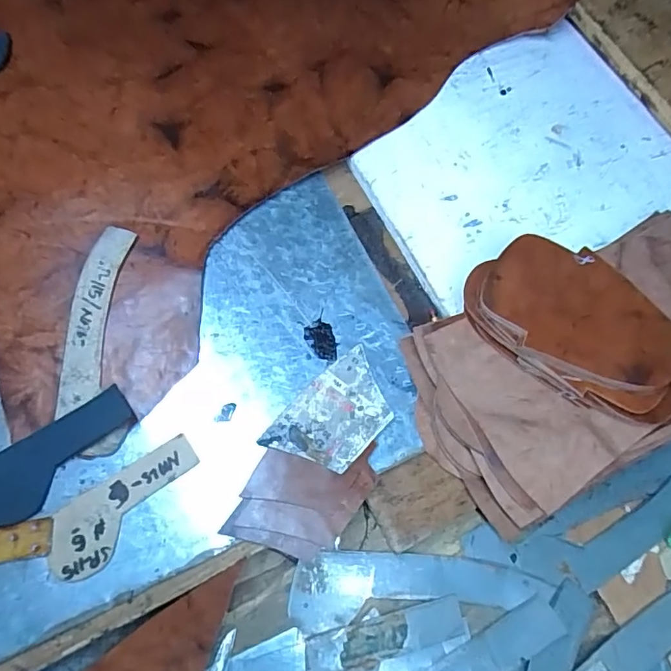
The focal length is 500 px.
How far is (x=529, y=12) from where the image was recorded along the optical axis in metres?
0.578

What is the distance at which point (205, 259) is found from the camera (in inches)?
18.99

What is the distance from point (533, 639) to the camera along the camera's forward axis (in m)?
0.382

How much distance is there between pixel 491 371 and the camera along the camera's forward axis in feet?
1.313

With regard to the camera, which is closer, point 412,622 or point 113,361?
point 412,622

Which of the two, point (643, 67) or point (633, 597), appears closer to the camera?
point (633, 597)

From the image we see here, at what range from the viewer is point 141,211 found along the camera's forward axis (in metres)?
0.497

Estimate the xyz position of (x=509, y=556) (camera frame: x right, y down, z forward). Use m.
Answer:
(0.146, 0.186, 0.413)

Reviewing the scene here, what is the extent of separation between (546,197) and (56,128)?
0.501 meters

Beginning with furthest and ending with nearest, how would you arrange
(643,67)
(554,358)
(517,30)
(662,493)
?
(517,30)
(643,67)
(662,493)
(554,358)

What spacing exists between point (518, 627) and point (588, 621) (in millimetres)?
60

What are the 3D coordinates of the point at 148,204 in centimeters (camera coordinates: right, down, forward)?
(-18.3, -12.8, 49.9)

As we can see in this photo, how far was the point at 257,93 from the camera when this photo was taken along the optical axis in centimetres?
56.2

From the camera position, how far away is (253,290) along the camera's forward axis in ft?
1.556

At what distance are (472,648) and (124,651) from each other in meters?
0.264

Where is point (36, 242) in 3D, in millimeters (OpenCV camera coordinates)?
(-276, -86, 473)

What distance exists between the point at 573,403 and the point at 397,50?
0.434m

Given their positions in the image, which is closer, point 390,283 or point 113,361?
point 113,361

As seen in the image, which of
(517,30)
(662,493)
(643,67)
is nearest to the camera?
(662,493)

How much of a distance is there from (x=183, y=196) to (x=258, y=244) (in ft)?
0.303

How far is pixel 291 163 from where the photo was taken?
1.716 feet

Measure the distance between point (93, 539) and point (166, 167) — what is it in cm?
35.2

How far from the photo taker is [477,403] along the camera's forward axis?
38.7 cm
